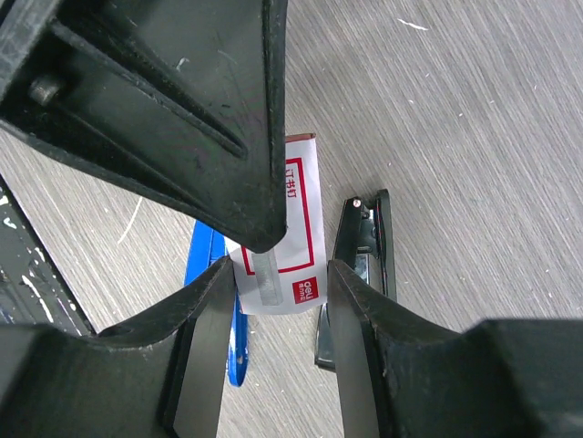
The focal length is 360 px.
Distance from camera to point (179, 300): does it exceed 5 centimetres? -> Yes.
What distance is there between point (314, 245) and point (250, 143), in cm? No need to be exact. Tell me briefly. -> The segment joining point (314, 245) and point (250, 143) has a length of 6 centimetres.
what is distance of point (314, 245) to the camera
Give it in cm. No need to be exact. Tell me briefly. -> Seen from the camera, point (314, 245) lies at a depth of 14 centimetres.
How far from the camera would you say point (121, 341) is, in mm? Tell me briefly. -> The range from the camera to point (121, 341) is 64 millimetres.
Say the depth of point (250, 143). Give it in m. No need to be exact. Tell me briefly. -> The camera sees point (250, 143) at a depth of 0.09 metres.
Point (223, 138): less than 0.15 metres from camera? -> Yes.
